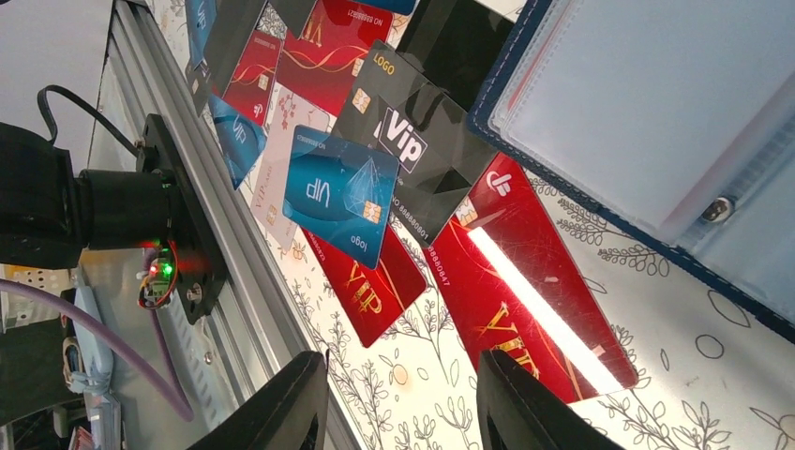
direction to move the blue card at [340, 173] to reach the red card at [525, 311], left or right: right
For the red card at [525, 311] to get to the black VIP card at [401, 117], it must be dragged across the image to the left.
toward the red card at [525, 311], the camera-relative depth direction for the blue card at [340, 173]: closer
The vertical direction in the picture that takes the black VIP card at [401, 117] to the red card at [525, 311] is down.
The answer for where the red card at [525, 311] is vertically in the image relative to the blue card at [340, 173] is down.
